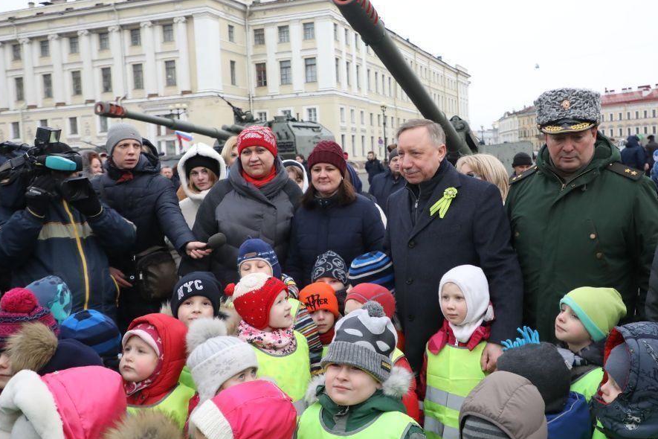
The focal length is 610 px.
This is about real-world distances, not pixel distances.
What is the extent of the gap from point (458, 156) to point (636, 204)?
3684mm

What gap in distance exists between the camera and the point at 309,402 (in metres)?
2.58

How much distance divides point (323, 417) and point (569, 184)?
62.5 inches

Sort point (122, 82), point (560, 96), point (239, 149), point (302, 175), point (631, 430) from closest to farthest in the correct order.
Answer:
point (631, 430) → point (560, 96) → point (239, 149) → point (302, 175) → point (122, 82)

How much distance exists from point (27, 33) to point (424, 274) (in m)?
63.3

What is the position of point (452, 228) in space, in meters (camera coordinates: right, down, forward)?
(0.64, 0.05, 3.12)

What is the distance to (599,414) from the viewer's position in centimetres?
211

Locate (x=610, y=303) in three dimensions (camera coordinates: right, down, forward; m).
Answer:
(1.24, 0.37, 2.62)

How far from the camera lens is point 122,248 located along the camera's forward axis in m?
4.00

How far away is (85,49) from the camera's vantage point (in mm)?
55511

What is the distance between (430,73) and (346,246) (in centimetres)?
7030

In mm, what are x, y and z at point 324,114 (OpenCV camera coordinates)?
(-352, -9134, 52989)

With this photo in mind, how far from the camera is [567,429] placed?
2.23m

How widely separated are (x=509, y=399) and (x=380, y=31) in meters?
2.41

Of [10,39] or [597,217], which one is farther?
[10,39]

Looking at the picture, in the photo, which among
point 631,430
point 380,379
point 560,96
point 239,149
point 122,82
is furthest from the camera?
point 122,82

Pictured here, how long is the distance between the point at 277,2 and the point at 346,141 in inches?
530

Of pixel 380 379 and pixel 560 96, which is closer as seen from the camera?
pixel 380 379

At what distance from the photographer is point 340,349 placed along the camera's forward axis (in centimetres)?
242

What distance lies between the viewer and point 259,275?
3.13 meters

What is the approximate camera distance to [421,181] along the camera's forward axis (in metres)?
3.21

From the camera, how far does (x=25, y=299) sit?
114 inches

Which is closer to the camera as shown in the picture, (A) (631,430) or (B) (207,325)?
(A) (631,430)
